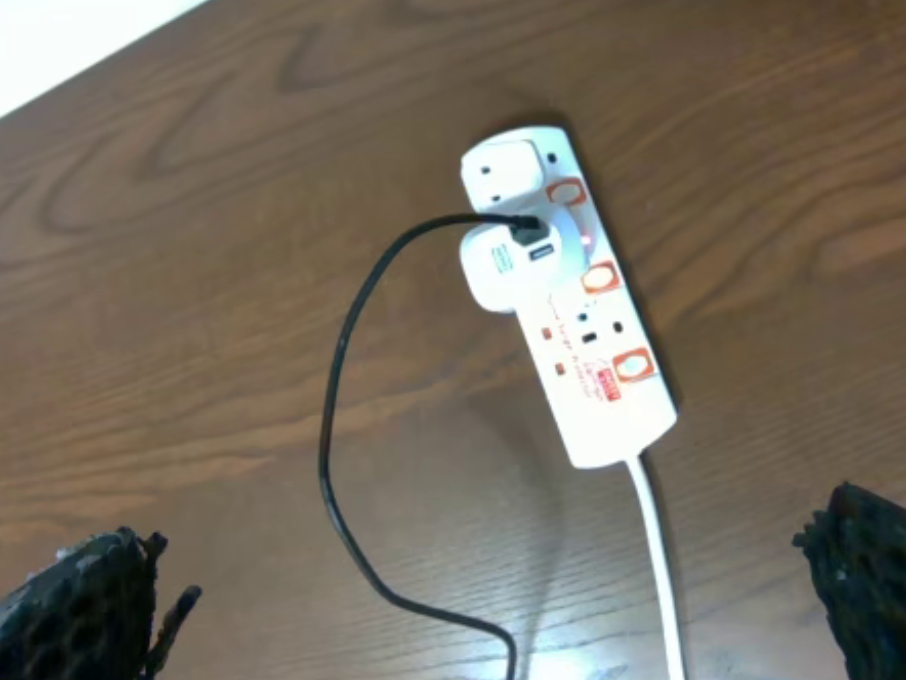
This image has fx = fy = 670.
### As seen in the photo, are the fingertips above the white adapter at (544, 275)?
no

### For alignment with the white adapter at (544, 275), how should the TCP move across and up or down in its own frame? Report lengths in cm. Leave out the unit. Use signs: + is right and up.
[4.5, -5.7]

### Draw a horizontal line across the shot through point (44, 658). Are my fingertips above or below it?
above

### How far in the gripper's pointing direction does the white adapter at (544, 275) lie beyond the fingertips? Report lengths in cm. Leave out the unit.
27.1

